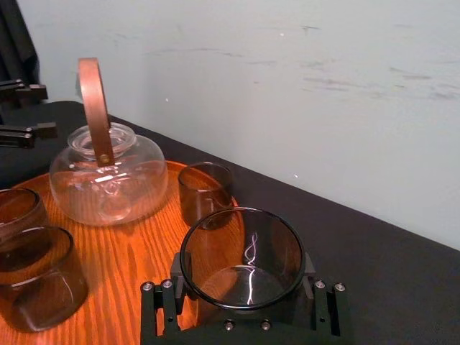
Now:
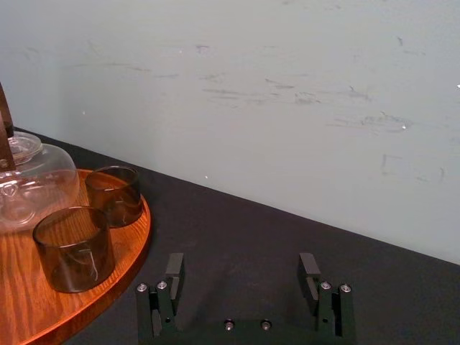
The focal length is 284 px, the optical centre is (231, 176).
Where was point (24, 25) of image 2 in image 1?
[116, 11]
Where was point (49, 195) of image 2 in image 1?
[143, 190]
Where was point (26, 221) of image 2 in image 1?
[122, 217]
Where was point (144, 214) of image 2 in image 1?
[235, 218]
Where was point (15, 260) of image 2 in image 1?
[113, 257]
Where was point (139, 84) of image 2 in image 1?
[228, 71]
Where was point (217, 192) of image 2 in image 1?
[309, 194]
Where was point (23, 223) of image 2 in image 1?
[119, 218]
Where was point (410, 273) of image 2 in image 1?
out of view
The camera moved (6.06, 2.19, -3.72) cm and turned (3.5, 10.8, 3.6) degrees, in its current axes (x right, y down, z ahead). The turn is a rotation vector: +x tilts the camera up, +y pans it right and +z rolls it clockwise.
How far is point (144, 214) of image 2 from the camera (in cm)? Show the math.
In image 1: (235, 218)
Lens distortion: small
Without the rotation = (235, 218) rotated by (-3.5, -10.8, -3.6) degrees = (184, 238)
Shift in x = 184 − 144 = 40 px
Pixels from centre = 184 − 231 = -47 px
Depth = (focal length × move right − pixels from centre × move ahead) / shift = (284 × 6.06 − (-47) × (-3.72)) / 40 = (1721.04 − 174.84) / 40 = 1546.2 / 40 = 38.7 cm
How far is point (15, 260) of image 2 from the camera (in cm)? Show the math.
In image 1: (113, 257)
Lens distortion: small
Without the rotation = (113, 257) rotated by (-3.5, -10.8, -3.6) degrees = (47, 296)
Shift in y = 296 − 260 = 36 px
Pixels from centre = 296 − 176 = 120 px
Depth = (focal length × move down − pixels from centre × move ahead) / shift = (284 × 2.19 − 120 × (-3.72)) / 36 = (621.96 − (-446.4)) / 36 = 1068.36 / 36 = 29.7 cm
